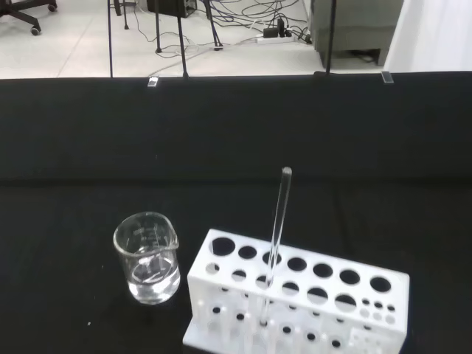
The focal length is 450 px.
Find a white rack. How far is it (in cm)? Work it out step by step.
Pixel: (295, 298)
Edges: (188, 285), (405, 333)
Span in the image = sqrt((405 - 188)^2 + (333 - 285)^2) = 222 px
Real span ≈ 22.6 cm
Depth = focal length * real span / span in the image = 450 * 22.6 / 222 = 45.8 cm
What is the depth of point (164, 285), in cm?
55.4
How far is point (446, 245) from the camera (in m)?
0.625
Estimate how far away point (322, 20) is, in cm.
236.0
